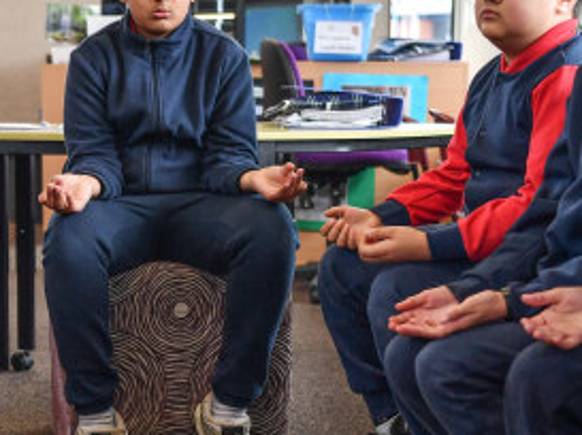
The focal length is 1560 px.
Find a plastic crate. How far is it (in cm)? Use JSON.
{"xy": [337, 30], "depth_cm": 489.4}
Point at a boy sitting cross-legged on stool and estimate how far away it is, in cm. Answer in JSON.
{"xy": [165, 203], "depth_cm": 298.6}
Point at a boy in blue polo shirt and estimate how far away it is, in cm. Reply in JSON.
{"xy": [467, 192], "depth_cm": 283.6}
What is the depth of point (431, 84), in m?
4.983
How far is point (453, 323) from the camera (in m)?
2.435
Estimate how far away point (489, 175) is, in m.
2.793
